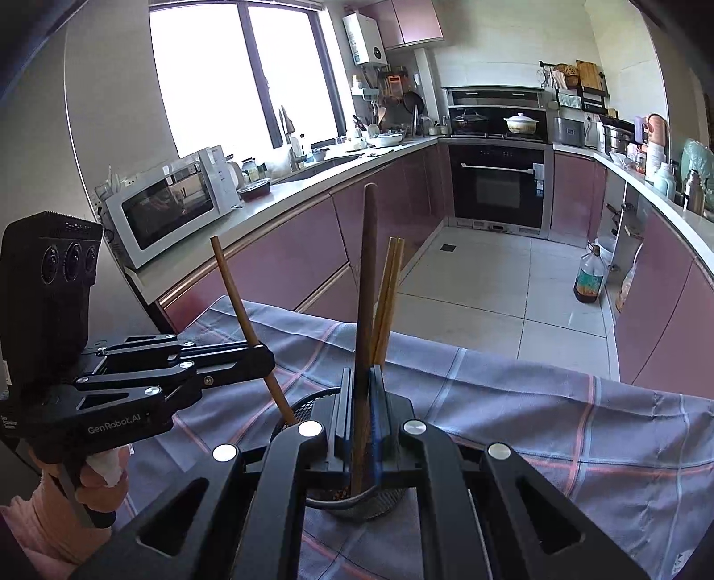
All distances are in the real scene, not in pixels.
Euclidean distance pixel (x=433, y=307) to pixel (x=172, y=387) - 148.5 centimeters
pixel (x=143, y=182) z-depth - 54.5 centimeters
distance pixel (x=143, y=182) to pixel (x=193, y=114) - 77.2 centimeters
